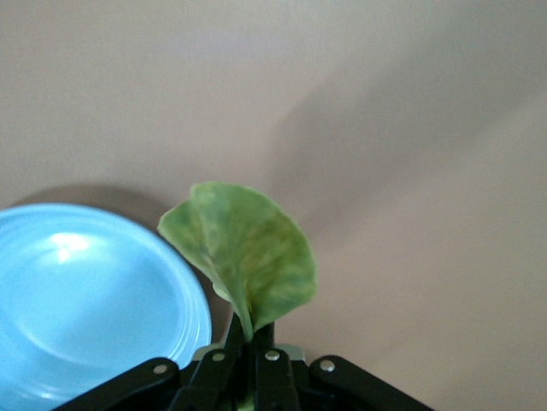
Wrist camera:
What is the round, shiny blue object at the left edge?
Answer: A plate or shallow bowl
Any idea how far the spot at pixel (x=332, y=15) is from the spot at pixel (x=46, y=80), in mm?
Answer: 187 mm
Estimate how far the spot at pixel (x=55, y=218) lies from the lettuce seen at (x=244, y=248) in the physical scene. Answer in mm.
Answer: 141 mm
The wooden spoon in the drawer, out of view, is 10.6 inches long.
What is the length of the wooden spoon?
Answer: 10.6 inches
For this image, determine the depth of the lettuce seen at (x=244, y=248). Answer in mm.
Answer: 152 mm
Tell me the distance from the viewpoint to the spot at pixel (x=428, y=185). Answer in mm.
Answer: 255 mm
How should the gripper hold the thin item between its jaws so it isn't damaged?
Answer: Gently, with light pressure
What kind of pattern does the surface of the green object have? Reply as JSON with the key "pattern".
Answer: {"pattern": "mottled patches of lighter and darker green"}
